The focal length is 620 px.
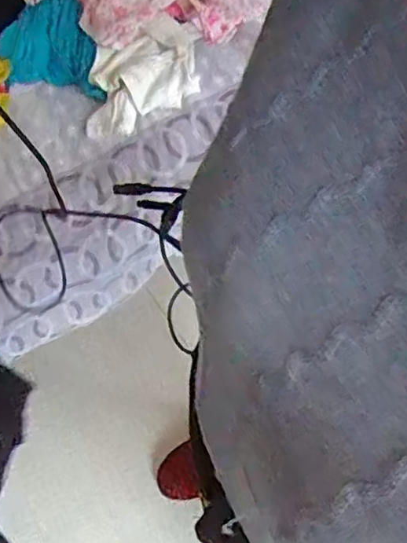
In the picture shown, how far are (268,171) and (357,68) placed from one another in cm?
4.7

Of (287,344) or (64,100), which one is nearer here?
(287,344)

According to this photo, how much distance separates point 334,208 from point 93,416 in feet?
3.938

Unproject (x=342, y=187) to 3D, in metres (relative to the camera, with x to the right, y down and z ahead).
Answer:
(0.047, -0.029, 0.210)

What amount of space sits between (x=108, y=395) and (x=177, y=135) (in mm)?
586

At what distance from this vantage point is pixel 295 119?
0.224m

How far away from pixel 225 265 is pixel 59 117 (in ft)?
3.177

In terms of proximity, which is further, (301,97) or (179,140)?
(179,140)

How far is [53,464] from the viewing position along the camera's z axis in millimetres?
1300

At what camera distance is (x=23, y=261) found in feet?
3.283

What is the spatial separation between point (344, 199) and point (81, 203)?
2.821ft

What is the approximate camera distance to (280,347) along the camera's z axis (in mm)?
219

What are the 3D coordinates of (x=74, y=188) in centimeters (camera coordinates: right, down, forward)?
(-21.8, -14.0, 103.2)

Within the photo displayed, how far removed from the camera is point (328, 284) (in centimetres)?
21.0

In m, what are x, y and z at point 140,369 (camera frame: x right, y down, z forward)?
(-0.138, 0.212, 1.354)

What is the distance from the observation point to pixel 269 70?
23.7 centimetres

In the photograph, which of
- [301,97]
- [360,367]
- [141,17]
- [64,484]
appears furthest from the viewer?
[64,484]

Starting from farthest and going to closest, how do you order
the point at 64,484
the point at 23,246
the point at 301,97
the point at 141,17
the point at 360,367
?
the point at 64,484 → the point at 141,17 → the point at 23,246 → the point at 301,97 → the point at 360,367

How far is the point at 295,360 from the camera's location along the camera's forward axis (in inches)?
8.47

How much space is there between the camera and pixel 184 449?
1.277 metres

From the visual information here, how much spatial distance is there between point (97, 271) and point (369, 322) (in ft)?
2.965

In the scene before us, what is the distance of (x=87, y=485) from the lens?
1.310 metres

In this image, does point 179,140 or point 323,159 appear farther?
point 179,140
